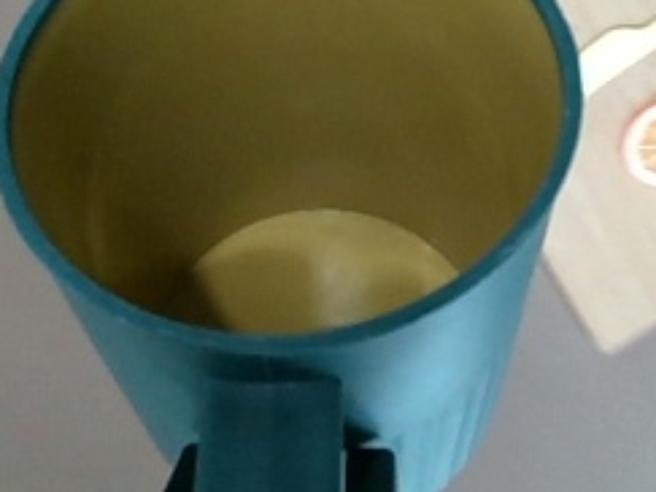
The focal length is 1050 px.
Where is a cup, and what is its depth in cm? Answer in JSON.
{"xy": [290, 106], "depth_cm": 19.6}
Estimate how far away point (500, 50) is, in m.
0.16
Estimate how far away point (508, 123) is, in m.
0.17
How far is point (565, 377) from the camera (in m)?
0.68
